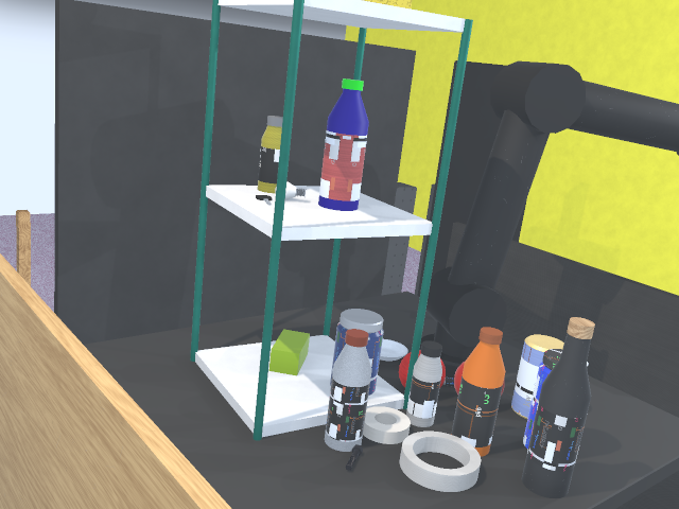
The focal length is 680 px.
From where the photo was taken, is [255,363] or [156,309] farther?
[156,309]

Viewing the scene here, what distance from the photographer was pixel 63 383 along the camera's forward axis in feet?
2.454

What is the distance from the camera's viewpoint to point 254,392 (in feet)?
3.310

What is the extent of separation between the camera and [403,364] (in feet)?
3.571

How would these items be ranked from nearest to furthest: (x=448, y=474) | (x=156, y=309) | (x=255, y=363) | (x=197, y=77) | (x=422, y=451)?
(x=448, y=474), (x=422, y=451), (x=255, y=363), (x=197, y=77), (x=156, y=309)

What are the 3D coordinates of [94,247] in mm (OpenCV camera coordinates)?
(-431, -12, 1200)

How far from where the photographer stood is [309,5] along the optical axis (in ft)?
2.550

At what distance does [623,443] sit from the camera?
102.6cm

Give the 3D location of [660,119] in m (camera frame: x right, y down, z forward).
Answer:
(0.545, -0.230, 1.156)

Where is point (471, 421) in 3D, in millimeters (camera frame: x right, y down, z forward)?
(180, 228, 929)

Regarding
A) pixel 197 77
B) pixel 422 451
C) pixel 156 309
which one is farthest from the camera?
pixel 156 309

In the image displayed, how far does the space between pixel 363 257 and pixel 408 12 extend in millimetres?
834

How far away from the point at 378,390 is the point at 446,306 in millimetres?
191

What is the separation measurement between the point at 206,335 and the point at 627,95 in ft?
2.740

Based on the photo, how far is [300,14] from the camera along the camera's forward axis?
769 millimetres

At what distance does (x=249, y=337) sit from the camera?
124.1cm

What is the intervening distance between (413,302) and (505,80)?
0.586m

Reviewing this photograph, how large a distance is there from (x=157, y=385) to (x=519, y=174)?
65.8cm

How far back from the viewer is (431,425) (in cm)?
101.0

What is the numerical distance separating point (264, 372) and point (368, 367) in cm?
13.7

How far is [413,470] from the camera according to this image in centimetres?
86.7

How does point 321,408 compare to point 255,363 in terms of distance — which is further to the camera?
point 255,363
